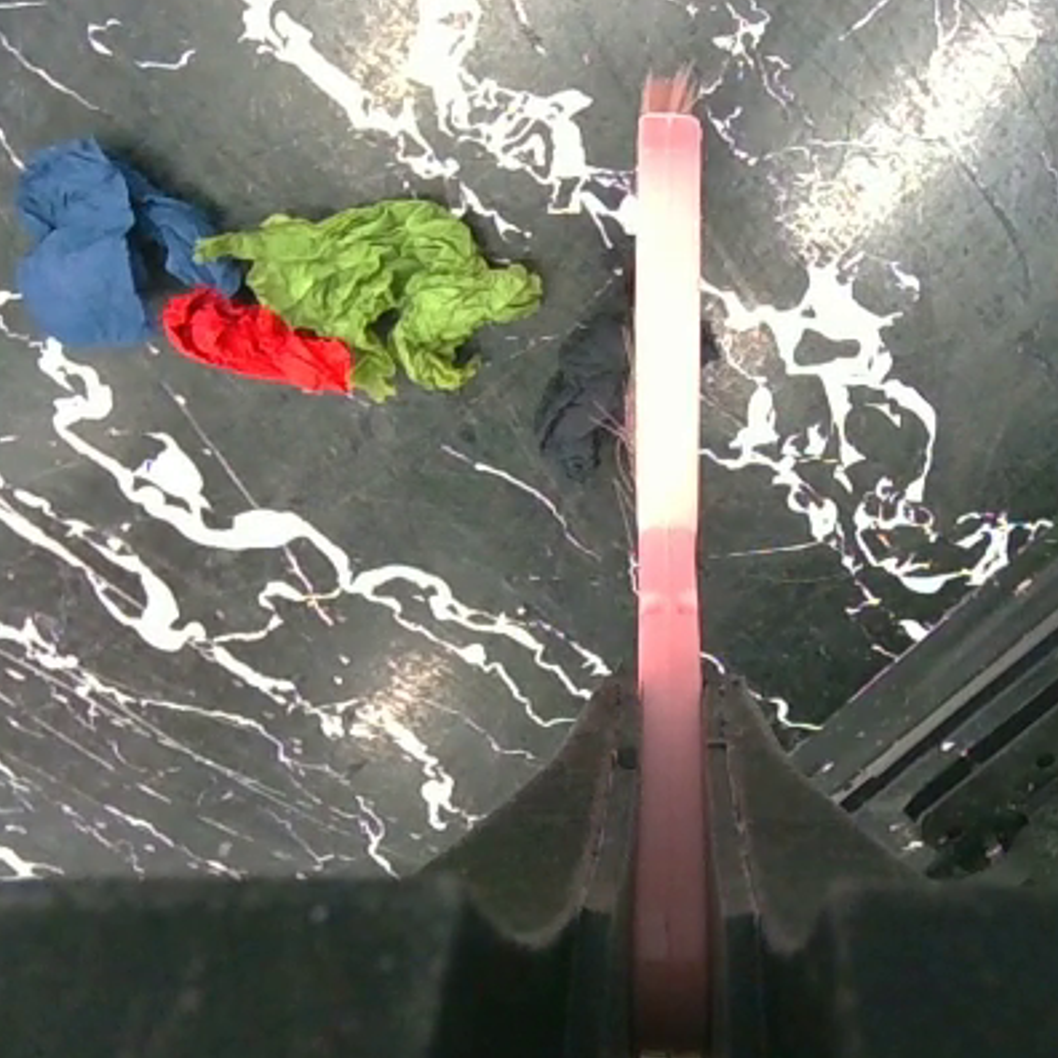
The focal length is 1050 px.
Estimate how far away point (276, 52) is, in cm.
24.0
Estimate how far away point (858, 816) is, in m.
0.361
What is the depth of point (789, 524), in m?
0.305
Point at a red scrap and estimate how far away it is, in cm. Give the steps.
Pixel: (215, 329)
Endpoints: (163, 310), (347, 375)
Size in the image = sqrt((347 - 163)^2 + (375 - 310)^2) = 195 px
Actual size: about 4.5 cm
Distance from the camera = focal length * actual size / size in the image = 1050 * 4.5 / 195 = 24.2 cm
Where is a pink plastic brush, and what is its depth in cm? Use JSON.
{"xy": [671, 888], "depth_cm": 10.3}
